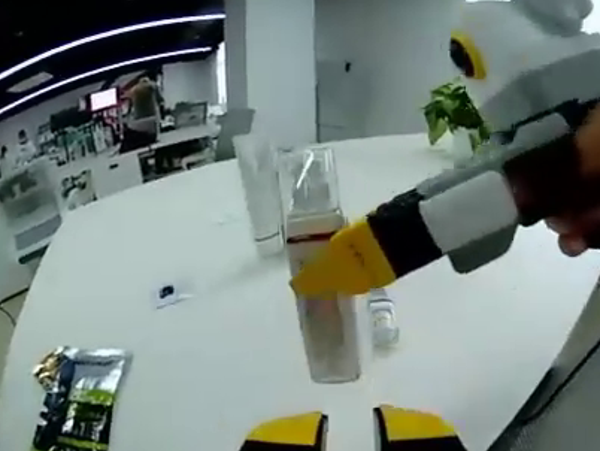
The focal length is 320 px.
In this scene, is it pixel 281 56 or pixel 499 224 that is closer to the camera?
pixel 499 224

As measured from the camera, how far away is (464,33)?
0.347ft

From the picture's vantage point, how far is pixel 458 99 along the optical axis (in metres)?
0.87

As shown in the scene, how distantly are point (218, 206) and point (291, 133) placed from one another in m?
2.50

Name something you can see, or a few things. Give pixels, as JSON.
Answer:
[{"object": "clear bottle", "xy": [330, 336]}]

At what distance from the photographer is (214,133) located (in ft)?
7.98

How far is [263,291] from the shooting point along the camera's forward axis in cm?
39.9

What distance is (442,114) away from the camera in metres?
0.97

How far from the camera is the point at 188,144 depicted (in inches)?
105.56

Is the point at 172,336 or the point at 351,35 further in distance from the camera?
the point at 351,35

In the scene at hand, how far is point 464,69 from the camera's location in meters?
0.12

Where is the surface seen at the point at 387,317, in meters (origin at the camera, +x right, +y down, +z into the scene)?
(0.085, 0.090, 0.294)

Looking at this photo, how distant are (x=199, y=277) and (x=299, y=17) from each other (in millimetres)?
3020

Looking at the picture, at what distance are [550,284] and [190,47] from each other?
5993mm

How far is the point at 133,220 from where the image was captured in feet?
2.32

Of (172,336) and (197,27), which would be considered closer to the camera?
(172,336)

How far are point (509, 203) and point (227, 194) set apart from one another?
74.6cm

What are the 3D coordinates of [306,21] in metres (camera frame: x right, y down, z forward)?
(-0.022, -2.023, 2.656)
